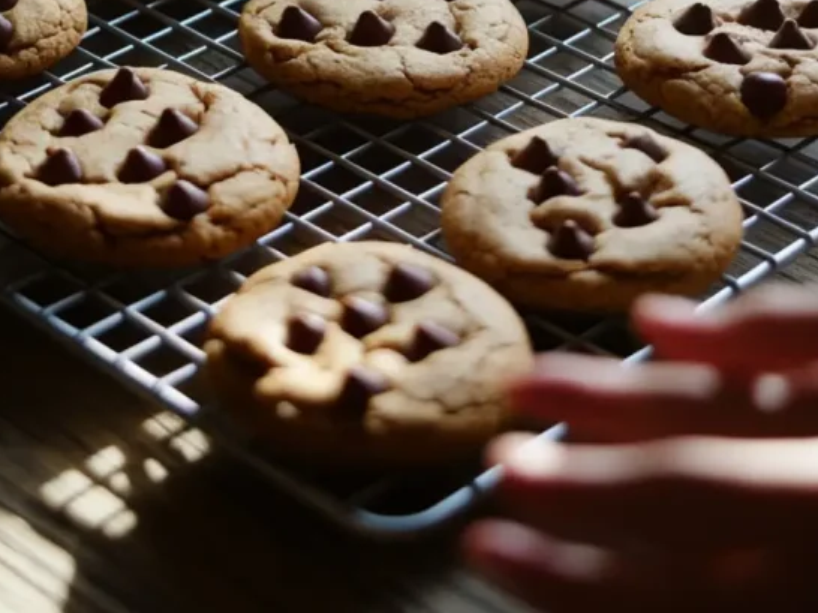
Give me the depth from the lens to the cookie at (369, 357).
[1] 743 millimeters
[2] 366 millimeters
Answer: 1
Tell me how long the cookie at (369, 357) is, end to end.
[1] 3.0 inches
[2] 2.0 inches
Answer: 1
